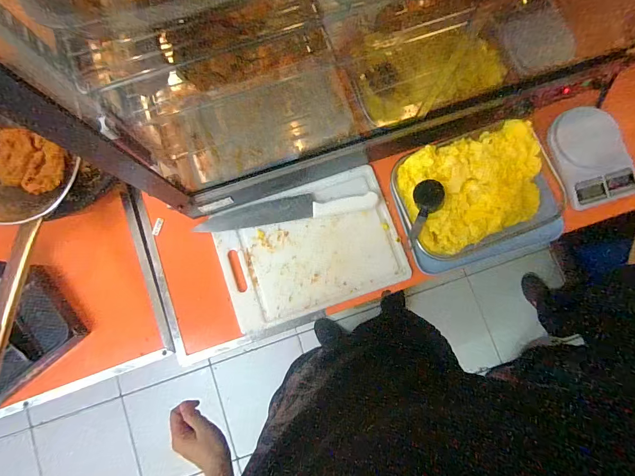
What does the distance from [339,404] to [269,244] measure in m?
0.321

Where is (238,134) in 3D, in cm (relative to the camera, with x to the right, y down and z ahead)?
(-14.0, -18.4, 59.3)

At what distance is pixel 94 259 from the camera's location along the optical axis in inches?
30.06

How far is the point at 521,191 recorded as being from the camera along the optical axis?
63.4 cm

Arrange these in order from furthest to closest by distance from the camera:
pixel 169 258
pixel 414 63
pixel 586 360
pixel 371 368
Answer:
pixel 169 258 > pixel 414 63 > pixel 371 368 > pixel 586 360

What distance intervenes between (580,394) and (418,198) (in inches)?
14.09

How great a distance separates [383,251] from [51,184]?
640 millimetres

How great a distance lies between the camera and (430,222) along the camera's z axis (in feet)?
2.049

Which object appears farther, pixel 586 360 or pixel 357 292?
pixel 357 292

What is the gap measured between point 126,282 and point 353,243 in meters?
0.583

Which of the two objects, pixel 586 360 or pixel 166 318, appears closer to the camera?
pixel 586 360

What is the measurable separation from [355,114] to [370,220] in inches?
8.13

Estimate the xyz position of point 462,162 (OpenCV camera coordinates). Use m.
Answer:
(0.271, -0.142, 0.626)

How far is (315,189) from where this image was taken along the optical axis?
2.257 feet

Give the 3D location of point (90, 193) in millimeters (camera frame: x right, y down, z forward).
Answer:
(-485, -94, 716)

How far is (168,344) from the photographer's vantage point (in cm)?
64.0

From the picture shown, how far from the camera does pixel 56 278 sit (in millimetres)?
686

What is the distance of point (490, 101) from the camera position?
62.1cm

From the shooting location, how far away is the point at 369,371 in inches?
19.99

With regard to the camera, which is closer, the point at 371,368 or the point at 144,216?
the point at 371,368

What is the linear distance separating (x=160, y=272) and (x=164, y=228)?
8.9cm

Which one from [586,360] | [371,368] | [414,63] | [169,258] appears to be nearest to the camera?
[586,360]

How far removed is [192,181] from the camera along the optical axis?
0.577m
